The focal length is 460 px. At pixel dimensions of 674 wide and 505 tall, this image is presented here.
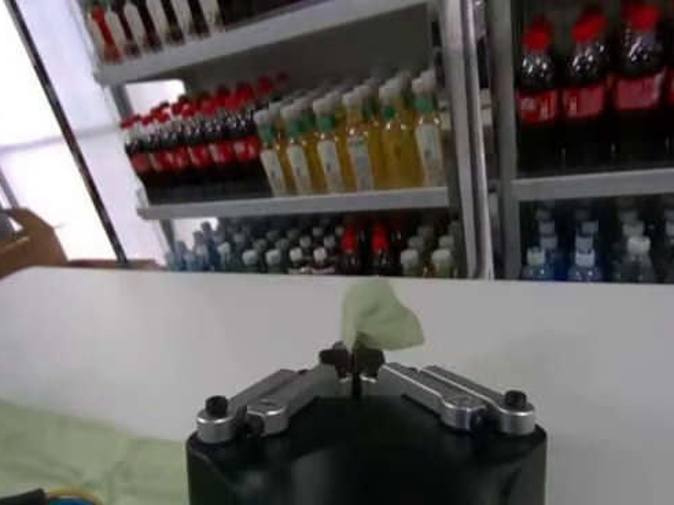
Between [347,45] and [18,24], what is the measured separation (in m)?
0.755

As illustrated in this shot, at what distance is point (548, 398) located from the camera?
279mm

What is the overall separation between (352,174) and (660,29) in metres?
0.566

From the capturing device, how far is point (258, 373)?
0.366 meters

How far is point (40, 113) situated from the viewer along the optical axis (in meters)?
2.264

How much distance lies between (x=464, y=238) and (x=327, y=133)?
1.159ft

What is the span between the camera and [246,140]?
102.9 cm

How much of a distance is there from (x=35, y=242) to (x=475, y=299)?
105.43 inches

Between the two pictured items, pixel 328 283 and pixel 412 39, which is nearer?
pixel 328 283

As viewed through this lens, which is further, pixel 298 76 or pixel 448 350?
pixel 298 76

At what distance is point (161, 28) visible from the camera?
1.029 metres

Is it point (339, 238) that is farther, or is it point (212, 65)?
point (212, 65)

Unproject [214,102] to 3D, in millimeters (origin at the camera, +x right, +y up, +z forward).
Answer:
(-284, 349, 1061)

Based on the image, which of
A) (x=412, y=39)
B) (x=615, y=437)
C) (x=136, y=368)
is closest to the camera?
(x=615, y=437)

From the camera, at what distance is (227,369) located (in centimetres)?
38.0

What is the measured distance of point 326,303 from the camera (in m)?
0.440

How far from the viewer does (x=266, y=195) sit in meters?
1.071

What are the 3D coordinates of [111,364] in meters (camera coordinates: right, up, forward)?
(-0.214, -0.106, 0.431)

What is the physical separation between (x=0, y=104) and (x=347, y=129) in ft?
7.675

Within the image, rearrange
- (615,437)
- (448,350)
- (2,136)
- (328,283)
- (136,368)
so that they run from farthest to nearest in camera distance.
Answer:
(2,136)
(328,283)
(136,368)
(448,350)
(615,437)

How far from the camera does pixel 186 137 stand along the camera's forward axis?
109.8cm

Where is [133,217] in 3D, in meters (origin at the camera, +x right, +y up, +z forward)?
(-1.036, 0.178, 2.323)

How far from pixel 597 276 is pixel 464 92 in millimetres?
428
